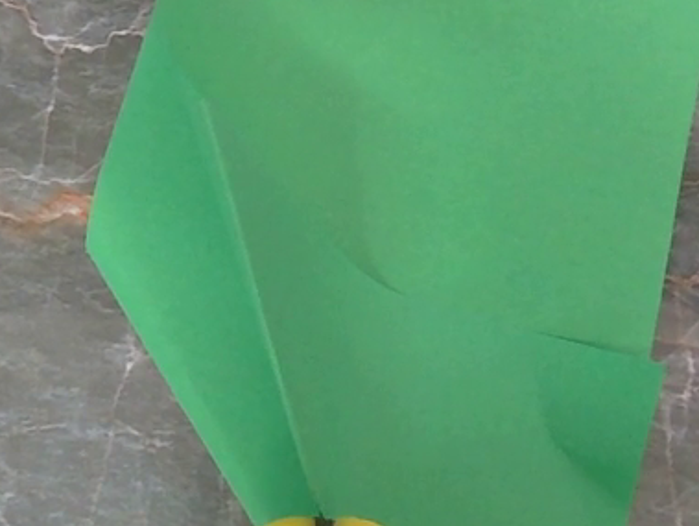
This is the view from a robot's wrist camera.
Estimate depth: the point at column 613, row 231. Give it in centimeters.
12.2 centimeters

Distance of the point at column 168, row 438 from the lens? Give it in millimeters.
117 millimeters

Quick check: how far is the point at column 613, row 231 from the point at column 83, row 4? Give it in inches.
4.0 inches

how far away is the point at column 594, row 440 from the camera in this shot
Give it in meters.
0.118 meters

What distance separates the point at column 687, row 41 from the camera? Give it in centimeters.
12.7 centimeters

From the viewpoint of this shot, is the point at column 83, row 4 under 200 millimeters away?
yes

